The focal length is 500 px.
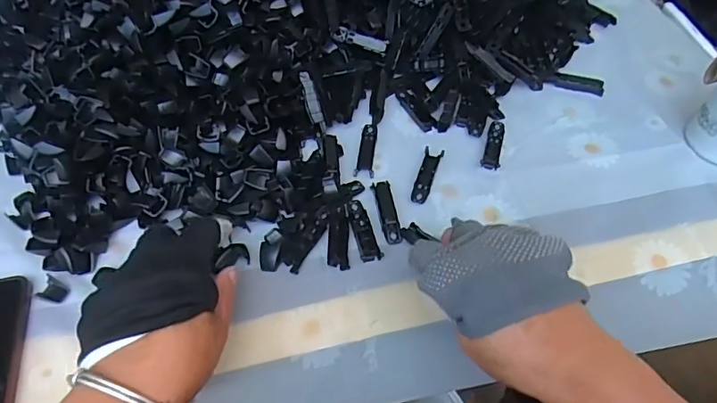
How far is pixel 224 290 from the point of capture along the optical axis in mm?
345

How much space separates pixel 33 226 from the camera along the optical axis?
42.3 centimetres

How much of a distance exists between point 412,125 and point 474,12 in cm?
14.8

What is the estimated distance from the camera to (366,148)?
1.567 ft

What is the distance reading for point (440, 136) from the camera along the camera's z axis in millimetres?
498

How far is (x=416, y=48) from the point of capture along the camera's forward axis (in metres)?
0.54

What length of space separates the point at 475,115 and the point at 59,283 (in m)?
0.40

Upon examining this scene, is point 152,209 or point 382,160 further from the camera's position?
point 382,160

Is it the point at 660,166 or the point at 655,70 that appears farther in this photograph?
the point at 655,70

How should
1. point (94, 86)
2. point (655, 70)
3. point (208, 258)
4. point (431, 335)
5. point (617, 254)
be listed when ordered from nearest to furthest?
point (208, 258) < point (431, 335) < point (617, 254) < point (94, 86) < point (655, 70)

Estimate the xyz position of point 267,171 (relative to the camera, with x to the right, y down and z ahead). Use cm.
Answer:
(-8.0, -2.7, 44.5)

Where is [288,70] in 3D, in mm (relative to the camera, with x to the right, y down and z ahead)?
(-68, -127, 488)

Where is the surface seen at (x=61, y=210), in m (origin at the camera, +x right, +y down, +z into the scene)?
(-0.250, 0.008, 0.422)

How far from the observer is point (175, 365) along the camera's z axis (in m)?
0.28

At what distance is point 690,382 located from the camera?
2.493ft

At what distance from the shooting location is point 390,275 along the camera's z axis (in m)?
0.40

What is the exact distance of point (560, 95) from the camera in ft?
1.76

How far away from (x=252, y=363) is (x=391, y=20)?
0.39 m

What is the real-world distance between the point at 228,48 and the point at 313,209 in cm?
17.2

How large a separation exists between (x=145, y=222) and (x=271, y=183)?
4.37 inches

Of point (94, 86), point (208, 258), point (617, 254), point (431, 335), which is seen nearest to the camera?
point (208, 258)

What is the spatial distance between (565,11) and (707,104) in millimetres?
185

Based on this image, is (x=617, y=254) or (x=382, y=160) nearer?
(x=617, y=254)
